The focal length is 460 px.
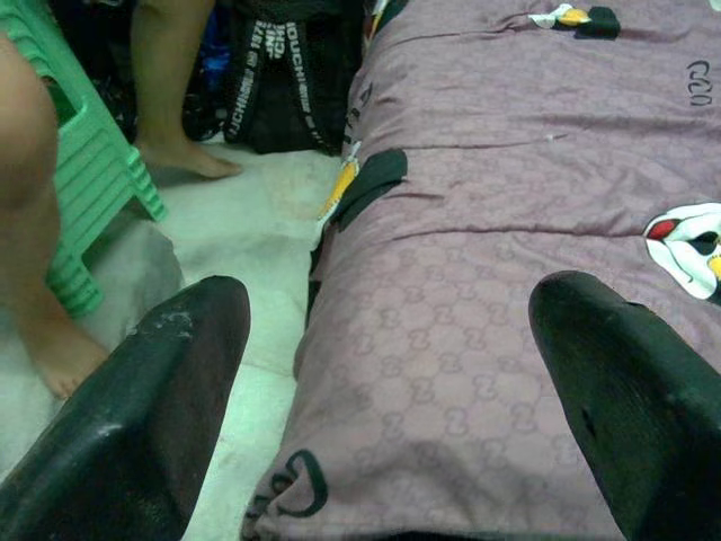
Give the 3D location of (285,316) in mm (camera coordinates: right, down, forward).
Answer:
(-136, 82, 829)

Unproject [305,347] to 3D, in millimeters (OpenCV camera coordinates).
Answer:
(-45, 63, 374)

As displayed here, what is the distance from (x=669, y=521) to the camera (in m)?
0.06

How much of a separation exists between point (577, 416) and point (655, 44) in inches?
27.10

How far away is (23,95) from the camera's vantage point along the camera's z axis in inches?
17.82

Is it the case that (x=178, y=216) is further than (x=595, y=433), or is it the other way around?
(x=178, y=216)

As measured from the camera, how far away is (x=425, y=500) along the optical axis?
0.789ft

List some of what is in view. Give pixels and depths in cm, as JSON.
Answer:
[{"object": "cloth", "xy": [473, 339], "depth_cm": 27.4}, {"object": "green plastic stool", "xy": [79, 192], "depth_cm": 82.0}]

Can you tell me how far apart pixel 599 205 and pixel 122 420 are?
376mm

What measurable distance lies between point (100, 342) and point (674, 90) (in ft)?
2.98

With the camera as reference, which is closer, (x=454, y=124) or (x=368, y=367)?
(x=368, y=367)

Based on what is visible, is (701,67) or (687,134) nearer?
(687,134)

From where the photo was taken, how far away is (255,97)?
106.6 centimetres

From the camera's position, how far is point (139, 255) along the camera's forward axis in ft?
3.04

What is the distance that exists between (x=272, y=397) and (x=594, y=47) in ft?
2.23

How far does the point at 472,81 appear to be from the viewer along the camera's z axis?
52.5cm

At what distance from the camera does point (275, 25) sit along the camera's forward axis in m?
0.99

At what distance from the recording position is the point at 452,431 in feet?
0.79
